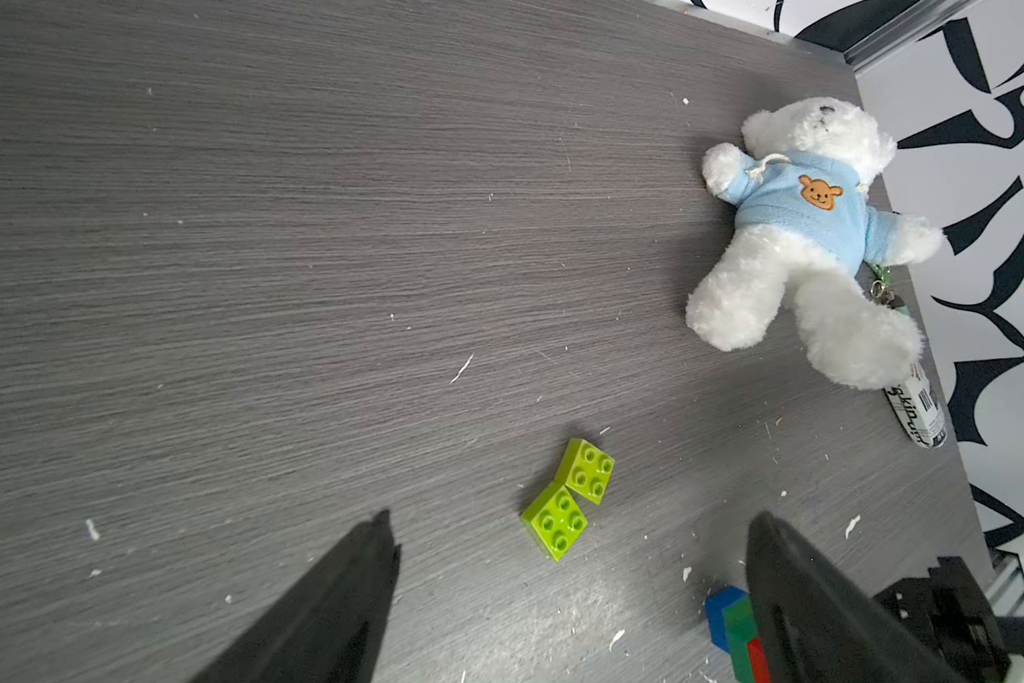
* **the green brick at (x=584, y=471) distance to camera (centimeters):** 31.6
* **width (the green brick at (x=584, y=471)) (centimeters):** 3.7
